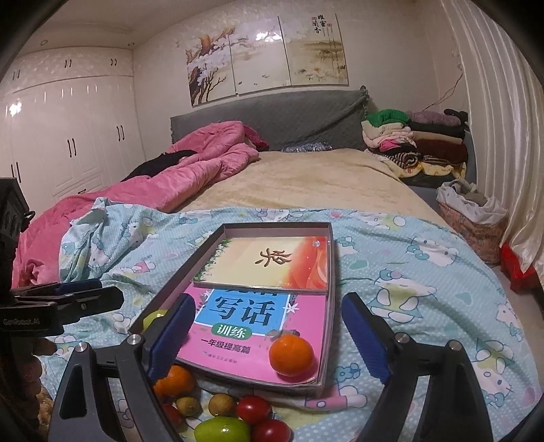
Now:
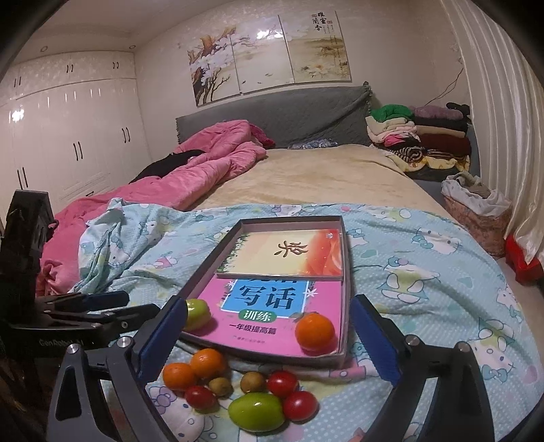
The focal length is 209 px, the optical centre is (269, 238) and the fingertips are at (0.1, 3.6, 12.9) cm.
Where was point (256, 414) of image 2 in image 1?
[222, 440]
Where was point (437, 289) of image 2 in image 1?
[433, 307]
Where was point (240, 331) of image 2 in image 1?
[212, 348]
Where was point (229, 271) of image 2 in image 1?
[206, 280]
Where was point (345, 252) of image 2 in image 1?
[333, 262]
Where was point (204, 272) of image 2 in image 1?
[181, 279]
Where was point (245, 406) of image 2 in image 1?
[212, 431]
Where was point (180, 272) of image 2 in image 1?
[156, 278]
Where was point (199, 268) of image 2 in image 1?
[175, 275]
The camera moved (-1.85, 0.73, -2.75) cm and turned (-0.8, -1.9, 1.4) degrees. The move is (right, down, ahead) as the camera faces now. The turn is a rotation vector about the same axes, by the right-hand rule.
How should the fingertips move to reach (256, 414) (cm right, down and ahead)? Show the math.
Match in image 1: (222, 440)
Lens distortion: too large to triangulate
Estimated depth ≈ 13.3 cm
Right of the camera ≈ -1.2 cm
Down from the camera ≈ 15.2 cm
From the fingertips = (right, down, depth) − fingertips = (-1.2, 15.2, 13.3) − (0.1, 3.6, 12.9) = (-1.3, 11.6, 0.4) cm
Would closing now pinch that exact spot? no
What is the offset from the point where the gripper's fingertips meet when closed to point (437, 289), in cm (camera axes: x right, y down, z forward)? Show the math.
Match in image 1: (433, 307)
Lens distortion: too large to triangulate
Estimated depth ≈ 20.5 cm
Right of the camera ≈ 22.3 cm
Down from the camera ≈ 6.8 cm
From the fingertips = (right, down, depth) − fingertips = (22.3, 6.8, 20.5) − (0.1, 3.6, 12.9) = (22.2, 3.2, 7.6) cm
Would closing now pinch that exact spot? no
